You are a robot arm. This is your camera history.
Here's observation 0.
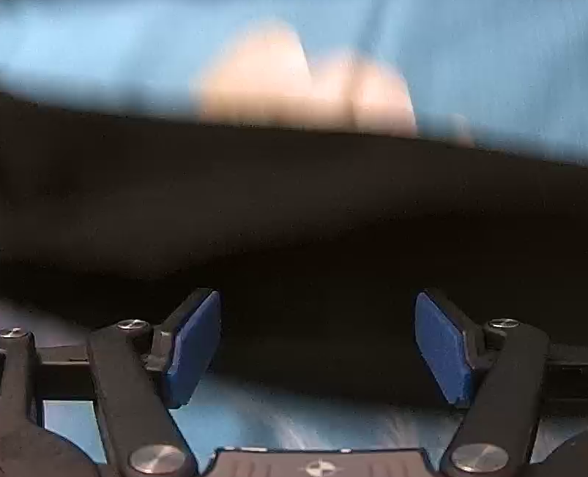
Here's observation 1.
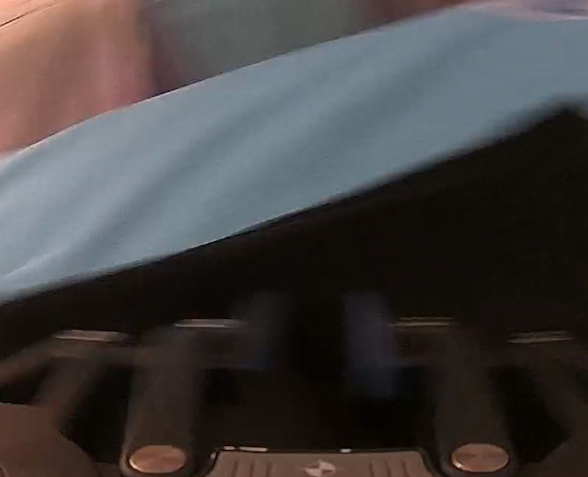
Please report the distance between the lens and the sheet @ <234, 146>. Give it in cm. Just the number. 23.3
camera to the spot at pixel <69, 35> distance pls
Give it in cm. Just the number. 64.6
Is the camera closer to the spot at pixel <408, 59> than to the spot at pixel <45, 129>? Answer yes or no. yes
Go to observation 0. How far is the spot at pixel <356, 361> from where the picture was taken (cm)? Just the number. 15.7
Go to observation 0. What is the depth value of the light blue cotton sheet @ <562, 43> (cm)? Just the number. 21.6
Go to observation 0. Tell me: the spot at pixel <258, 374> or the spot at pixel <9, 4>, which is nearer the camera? spot at pixel <258, 374>
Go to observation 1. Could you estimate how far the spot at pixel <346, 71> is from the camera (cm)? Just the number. 24.7
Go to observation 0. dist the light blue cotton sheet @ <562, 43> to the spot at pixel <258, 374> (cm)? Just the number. 19.1
